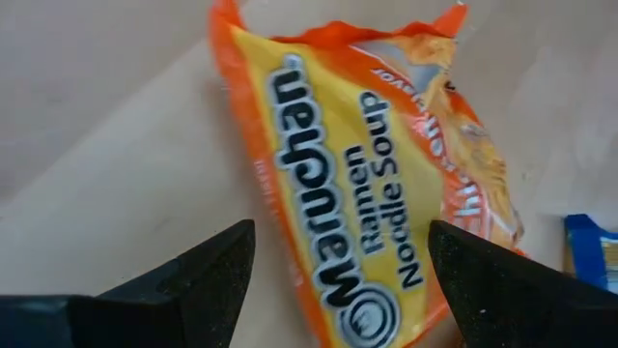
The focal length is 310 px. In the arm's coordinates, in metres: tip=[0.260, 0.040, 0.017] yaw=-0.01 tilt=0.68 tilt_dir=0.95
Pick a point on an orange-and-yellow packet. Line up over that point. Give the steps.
Orange-and-yellow packet: pixel (379, 162)
Spot straight below the gripper: (340, 231)
Gap right in the picture ≈ 0.010 m
Gap up in the picture ≈ 0.024 m
Picture right, in the arm's axes = (cos(yaw), sin(yaw)) = (cos(-0.01), sin(-0.01)) = (1.000, -0.010)
Picture up, in the arm's axes = (-sin(yaw), cos(yaw)) = (0.010, 1.000)
Move = gap right × picture right + gap up × picture up = 0.010 × (1.000, -0.010) + 0.024 × (0.010, 1.000) = (0.010, 0.024) m
Goal = tip + move = (0.260, 0.040) + (0.010, 0.024) = (0.270, 0.064) m
Length of the move = √(0.010² + 0.024²) = 0.026 m
Lined up to begin with (within 0.02 m)? 0.026 ≥ 0.02, so no
